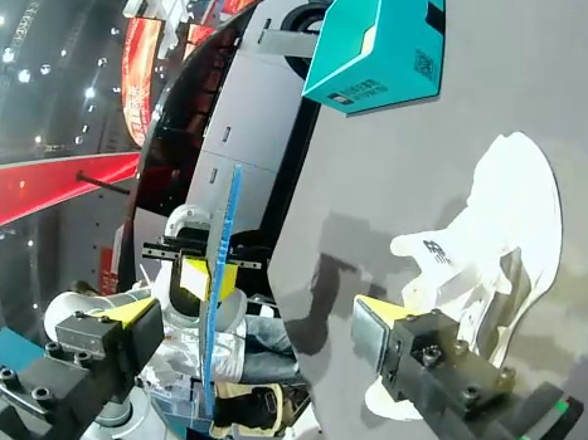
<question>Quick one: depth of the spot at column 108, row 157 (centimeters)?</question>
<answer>~451.9 cm</answer>
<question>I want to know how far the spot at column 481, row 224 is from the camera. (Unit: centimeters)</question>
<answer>~17.2 cm</answer>
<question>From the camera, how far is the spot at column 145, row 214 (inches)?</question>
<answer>~95.4 in</answer>
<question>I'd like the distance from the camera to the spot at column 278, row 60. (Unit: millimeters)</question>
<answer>~2323 mm</answer>
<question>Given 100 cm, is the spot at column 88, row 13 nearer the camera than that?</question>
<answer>No</answer>
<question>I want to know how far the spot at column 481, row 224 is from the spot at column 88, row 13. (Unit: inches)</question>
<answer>~252.7 in</answer>
